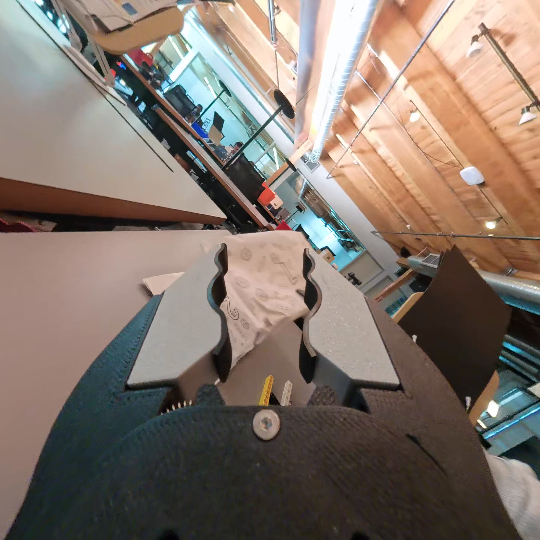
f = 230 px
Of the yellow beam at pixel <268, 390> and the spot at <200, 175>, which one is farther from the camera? spot at <200, 175>
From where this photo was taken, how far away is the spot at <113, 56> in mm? 1753
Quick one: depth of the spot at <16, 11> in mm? 485
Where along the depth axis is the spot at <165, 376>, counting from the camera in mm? 63
